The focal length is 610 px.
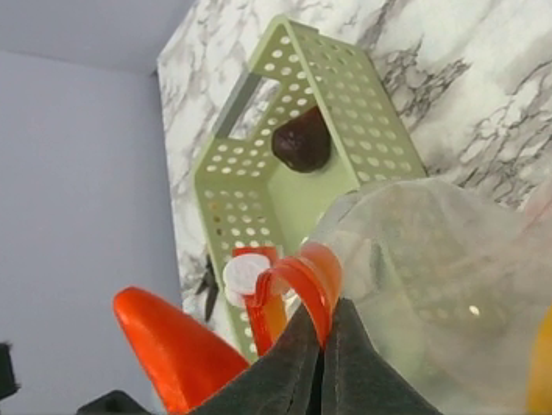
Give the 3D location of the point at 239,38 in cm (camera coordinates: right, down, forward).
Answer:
(-4.0, -19.5, 72.5)

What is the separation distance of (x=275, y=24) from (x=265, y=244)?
207mm

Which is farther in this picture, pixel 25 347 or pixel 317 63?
pixel 25 347

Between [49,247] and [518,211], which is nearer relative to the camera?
[518,211]

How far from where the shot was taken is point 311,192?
0.578m

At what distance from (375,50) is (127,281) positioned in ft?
1.710

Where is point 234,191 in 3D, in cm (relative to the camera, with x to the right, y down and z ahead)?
(-4.0, -1.6, 62.4)

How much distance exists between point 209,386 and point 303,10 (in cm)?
51.1

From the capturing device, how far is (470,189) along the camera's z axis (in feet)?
1.348

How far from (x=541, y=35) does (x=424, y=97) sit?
0.348 ft

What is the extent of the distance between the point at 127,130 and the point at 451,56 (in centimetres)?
63.3

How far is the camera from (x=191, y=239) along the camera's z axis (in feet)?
2.711

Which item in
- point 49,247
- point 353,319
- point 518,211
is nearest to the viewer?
point 353,319

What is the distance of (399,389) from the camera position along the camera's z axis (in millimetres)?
87

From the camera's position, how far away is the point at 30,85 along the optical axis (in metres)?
0.918

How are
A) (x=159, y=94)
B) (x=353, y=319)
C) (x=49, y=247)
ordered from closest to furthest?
(x=353, y=319), (x=49, y=247), (x=159, y=94)

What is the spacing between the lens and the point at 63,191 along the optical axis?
882mm

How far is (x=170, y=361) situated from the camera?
0.163m

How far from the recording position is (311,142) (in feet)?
1.772

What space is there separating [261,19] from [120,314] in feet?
1.840

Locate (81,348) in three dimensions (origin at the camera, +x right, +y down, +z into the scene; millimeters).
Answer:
(-248, 183, 818)

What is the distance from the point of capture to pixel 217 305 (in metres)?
0.744

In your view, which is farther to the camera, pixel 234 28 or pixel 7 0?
pixel 7 0
